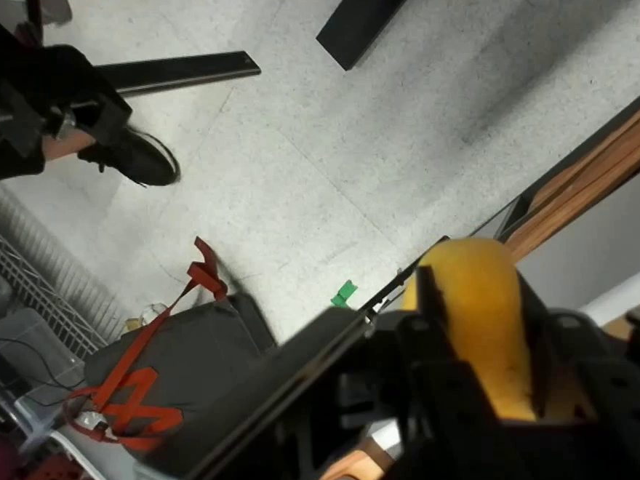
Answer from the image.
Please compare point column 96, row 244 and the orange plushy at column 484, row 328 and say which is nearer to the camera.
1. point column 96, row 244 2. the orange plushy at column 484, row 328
2.
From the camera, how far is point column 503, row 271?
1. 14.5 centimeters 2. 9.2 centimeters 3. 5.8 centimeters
1.
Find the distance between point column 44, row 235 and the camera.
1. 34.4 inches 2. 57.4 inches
2.
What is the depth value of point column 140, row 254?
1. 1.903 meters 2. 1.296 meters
2.
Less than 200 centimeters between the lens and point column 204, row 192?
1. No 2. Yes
2.
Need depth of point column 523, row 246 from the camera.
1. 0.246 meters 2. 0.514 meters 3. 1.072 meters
2.
